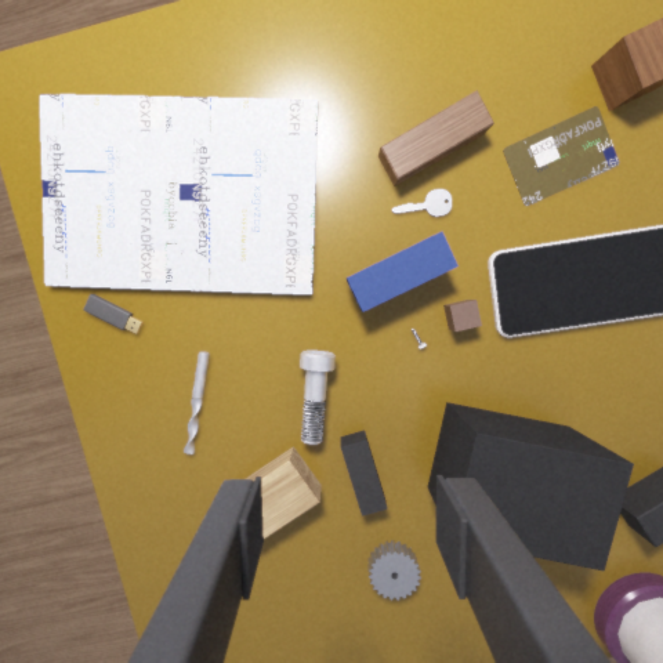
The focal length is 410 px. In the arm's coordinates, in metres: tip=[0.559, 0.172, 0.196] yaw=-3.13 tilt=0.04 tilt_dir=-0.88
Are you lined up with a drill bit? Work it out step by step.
Drill bit: pixel (196, 399)
Spot straight below the gripper: (342, 360)
Offset right in the image ≈ -0.134 m
Offset up in the image ≈ -0.034 m
Image right, in the arm's axes = (cos(yaw), sin(yaw)) = (cos(-3.13), sin(-3.13)) = (-1.000, -0.012)
Image up, in the arm's axes = (-sin(yaw), cos(yaw)) = (0.012, -1.000)
Move = offset right × image right + offset up × image up = -0.134 × (-1.000, -0.012) + (-0.034) × (0.012, -1.000) = (0.134, 0.036) m
Target = tip + move = (0.559, 0.172) + (0.134, 0.036) = (0.693, 0.208) m
Distance to move = √(0.134² + 0.036²) = 0.139 m
Lined up (within 0.02 m)? 0.139 ≥ 0.02, so no
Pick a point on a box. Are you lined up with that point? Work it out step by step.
Box: pixel (537, 481)
Spot straight below the gripper: (342, 360)
Offset right in the image ≈ 0.139 m
Offset up in the image ≈ -0.075 m
Image right, in the arm's axes = (cos(yaw), sin(yaw)) = (cos(-3.13), sin(-3.13)) = (-1.000, -0.012)
Image up, in the arm's axes = (-sin(yaw), cos(yaw)) = (0.012, -1.000)
Move = offset right × image right + offset up × image up = 0.139 × (-1.000, -0.012) + (-0.075) × (0.012, -1.000) = (-0.140, 0.073) m
Target = tip + move = (0.559, 0.172) + (-0.140, 0.073) = (0.419, 0.245) m
Distance to move = √((-0.140)² + 0.073²) = 0.158 m
Lined up (within 0.02 m)? 0.158 ≥ 0.02, so no
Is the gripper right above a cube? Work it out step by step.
Cube: pixel (463, 315)
Spot straight below the gripper: (342, 360)
Offset right in the image ≈ 0.102 m
Offset up in the image ≈ 0.042 m
Image right, in the arm's axes = (cos(yaw), sin(yaw)) = (cos(-3.13), sin(-3.13)) = (-1.000, -0.012)
Image up, in the arm's axes = (-sin(yaw), cos(yaw)) = (0.012, -1.000)
Move = offset right × image right + offset up × image up = 0.102 × (-1.000, -0.012) + 0.042 × (0.012, -1.000) = (-0.101, -0.043) m
Target = tip + move = (0.559, 0.172) + (-0.101, -0.043) = (0.458, 0.129) m
Distance to move = √((-0.101)² + (-0.043)²) = 0.110 m
Lined up (within 0.02 m)? 0.110 ≥ 0.02, so no
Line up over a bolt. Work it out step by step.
Bolt: pixel (315, 392)
Spot straight below the gripper: (342, 360)
Offset right in the image ≈ -0.023 m
Offset up in the image ≈ -0.024 m
Image right, in the arm's axes = (cos(yaw), sin(yaw)) = (cos(-3.13), sin(-3.13)) = (-1.000, -0.012)
Image up, in the arm's axes = (-sin(yaw), cos(yaw)) = (0.012, -1.000)
Move = offset right × image right + offset up × image up = -0.023 × (-1.000, -0.012) + (-0.024) × (0.012, -1.000) = (0.023, 0.024) m
Target = tip + move = (0.559, 0.172) + (0.023, 0.024) = (0.582, 0.196) m
Distance to move = √(0.023² + 0.024²) = 0.033 m
Lined up to begin with (within 0.02 m)? 0.033 ≥ 0.02, so no
